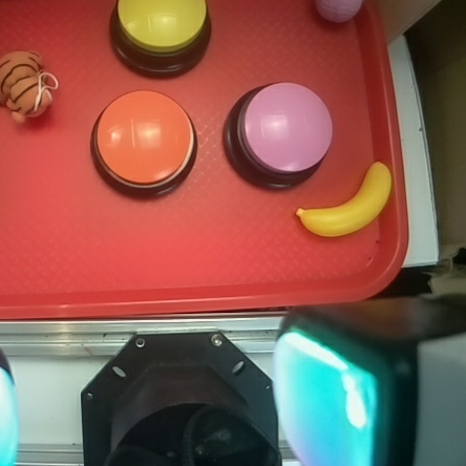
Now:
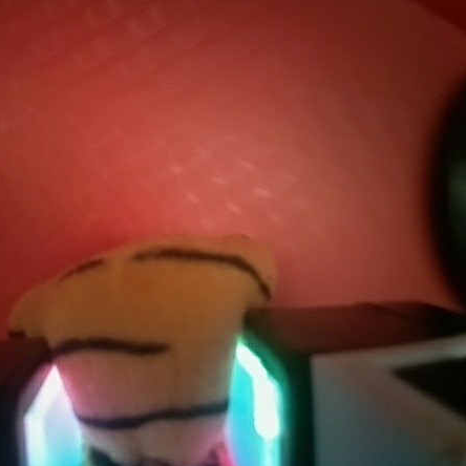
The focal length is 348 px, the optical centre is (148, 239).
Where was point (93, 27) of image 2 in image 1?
[7, 33]
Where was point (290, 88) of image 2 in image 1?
[69, 31]
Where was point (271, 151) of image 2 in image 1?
[68, 50]
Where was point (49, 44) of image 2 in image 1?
out of view
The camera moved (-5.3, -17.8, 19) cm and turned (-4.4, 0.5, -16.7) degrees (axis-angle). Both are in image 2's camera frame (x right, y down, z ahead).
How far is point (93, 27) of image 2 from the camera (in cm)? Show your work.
Match in image 1: (7, 33)
Lens distortion: too large to triangulate
Estimated depth: about 9.0 cm
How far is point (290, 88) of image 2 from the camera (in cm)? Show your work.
Match in image 1: (69, 31)
Lens distortion: too large to triangulate
Estimated depth: about 9.3 cm
